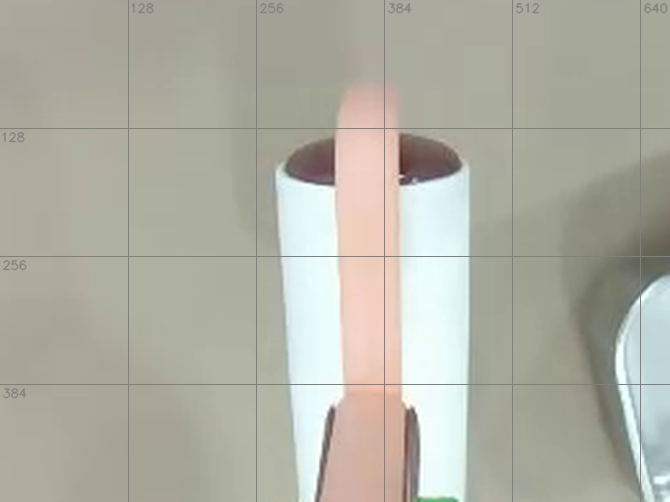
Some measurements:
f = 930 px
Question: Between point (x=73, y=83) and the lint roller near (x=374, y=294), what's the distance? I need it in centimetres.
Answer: roughly 20.5cm

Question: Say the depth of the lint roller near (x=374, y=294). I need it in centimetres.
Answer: roughly 17.1cm

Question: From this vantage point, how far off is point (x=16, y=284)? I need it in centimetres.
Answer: roughly 34.7cm

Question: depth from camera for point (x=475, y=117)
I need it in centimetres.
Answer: roughly 35.5cm

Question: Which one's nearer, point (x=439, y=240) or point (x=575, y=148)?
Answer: point (x=439, y=240)

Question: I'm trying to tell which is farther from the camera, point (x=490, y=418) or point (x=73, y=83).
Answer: point (x=490, y=418)

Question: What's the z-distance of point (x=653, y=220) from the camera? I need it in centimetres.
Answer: roughly 37.4cm

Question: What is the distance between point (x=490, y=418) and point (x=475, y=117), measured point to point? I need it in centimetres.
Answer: roughly 12.5cm

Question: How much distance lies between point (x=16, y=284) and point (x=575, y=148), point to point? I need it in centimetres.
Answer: roughly 22.5cm

